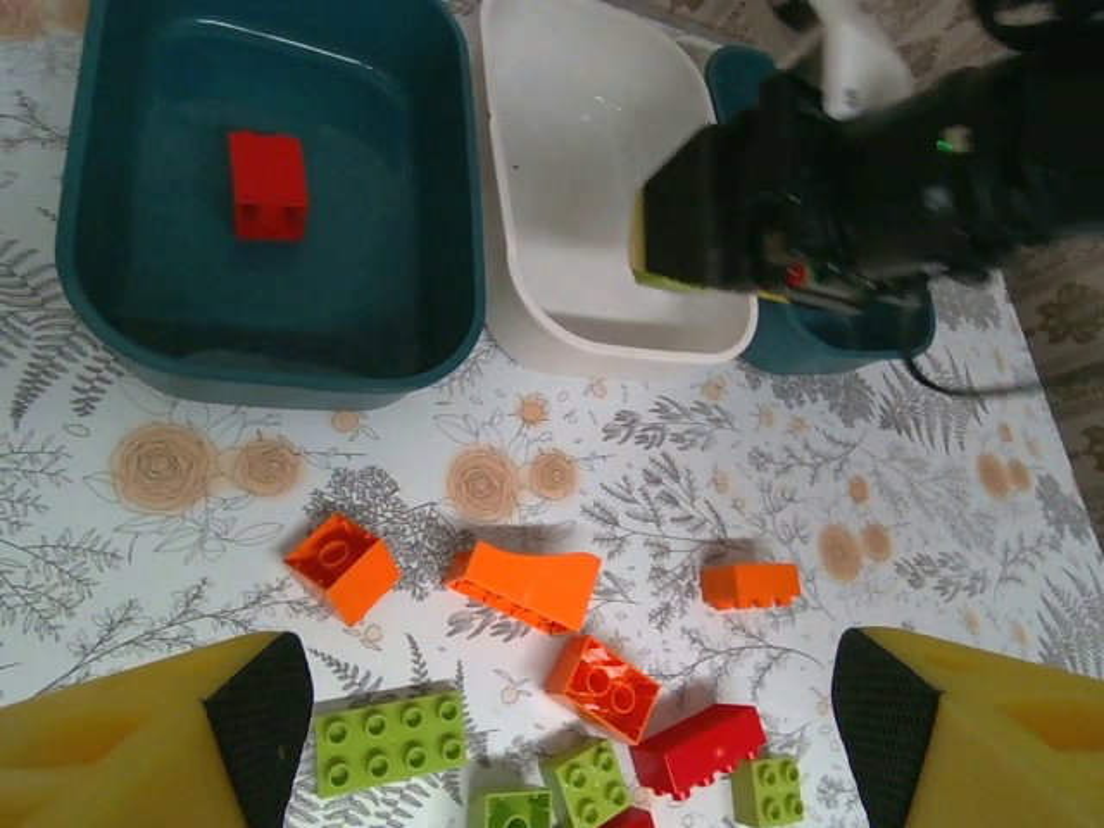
Swiping on a touchscreen showing this image from the small green lego at 373,746 straight over to the red lego at 677,759, would the swipe go right or left? Return JSON.
=> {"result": "right"}
To slide the red lego at 677,759 toward the small green lego at 373,746, which way should I push it, left or right, from the camera's view? Return JSON.
=> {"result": "left"}
